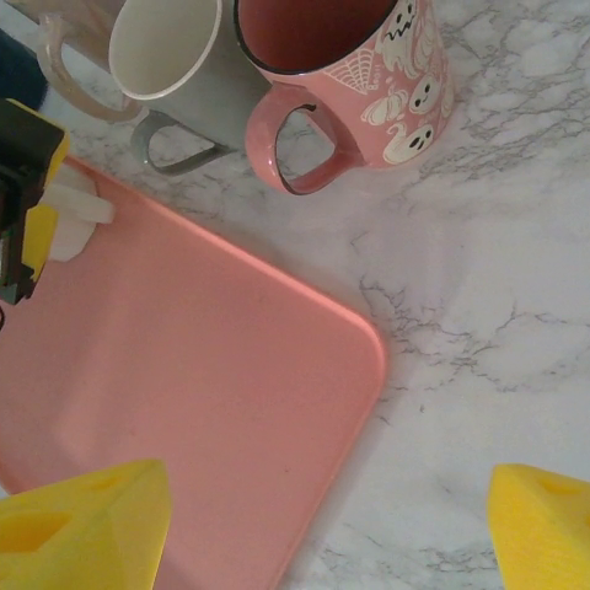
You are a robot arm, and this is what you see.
- In the camera image, the grey mug @ (180, 63) is absent from which side of the pink mug @ (381, 74): left or right?
= right
- If the pink mug @ (381, 74) were slid straight toward the grey mug @ (180, 63), would it move left or right across the image?
= left
